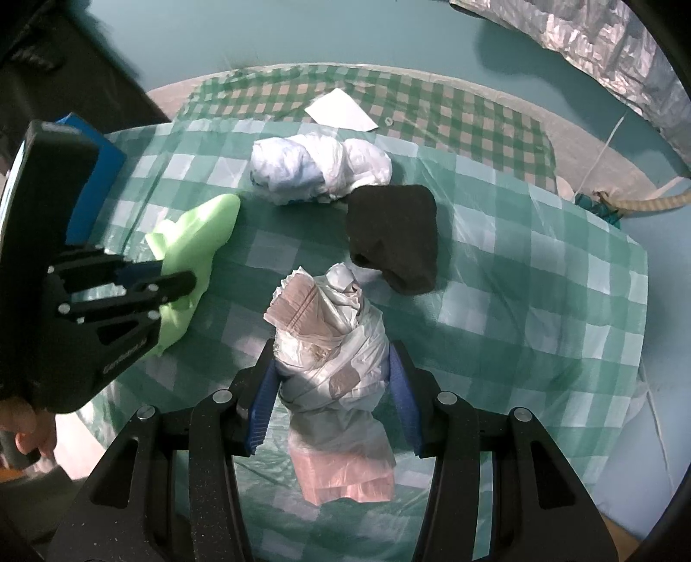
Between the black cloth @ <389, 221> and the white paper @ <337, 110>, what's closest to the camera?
black cloth

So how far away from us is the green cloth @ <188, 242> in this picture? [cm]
16.4

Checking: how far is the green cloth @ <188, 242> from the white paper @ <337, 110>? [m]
0.583

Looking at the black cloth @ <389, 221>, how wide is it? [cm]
4.7

